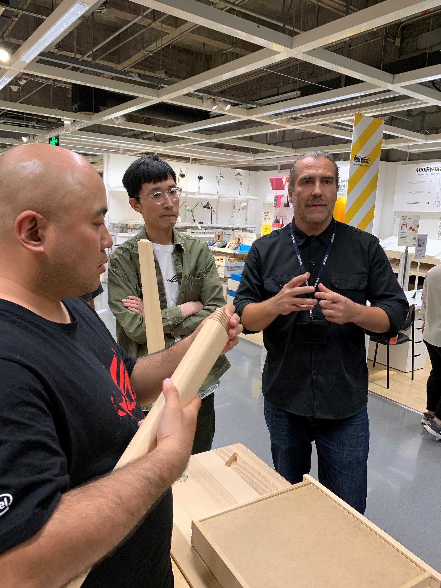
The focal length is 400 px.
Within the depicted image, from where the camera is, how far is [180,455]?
0.70 meters

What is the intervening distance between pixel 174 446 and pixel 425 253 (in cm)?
541

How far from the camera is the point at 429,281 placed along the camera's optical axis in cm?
374

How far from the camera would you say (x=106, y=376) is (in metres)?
0.81

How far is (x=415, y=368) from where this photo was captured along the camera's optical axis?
16.5 feet

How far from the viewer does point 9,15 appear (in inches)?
141

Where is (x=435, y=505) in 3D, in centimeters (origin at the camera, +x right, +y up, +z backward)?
(142, -140, -264)

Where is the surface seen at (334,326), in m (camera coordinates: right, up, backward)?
(0.46, -0.13, -1.62)

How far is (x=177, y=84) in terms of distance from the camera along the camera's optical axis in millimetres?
4547

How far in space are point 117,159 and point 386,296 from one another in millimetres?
9041

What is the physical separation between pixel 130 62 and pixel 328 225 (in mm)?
6328

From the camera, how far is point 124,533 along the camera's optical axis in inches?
23.0

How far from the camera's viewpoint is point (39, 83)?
791 cm

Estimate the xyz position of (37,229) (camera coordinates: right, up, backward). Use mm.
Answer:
(-319, 112, -698)

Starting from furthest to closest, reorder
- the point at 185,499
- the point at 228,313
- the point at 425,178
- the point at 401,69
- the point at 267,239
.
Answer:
the point at 425,178, the point at 401,69, the point at 267,239, the point at 185,499, the point at 228,313

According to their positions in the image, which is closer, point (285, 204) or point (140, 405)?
point (140, 405)

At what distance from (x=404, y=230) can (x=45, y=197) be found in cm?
486

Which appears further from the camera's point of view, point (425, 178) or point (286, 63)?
point (425, 178)

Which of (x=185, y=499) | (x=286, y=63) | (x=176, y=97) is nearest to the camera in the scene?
(x=185, y=499)

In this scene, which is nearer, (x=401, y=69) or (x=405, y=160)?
(x=401, y=69)

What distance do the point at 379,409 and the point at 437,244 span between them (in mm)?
5120

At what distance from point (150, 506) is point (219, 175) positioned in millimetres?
10935

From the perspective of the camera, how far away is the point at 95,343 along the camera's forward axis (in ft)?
2.91
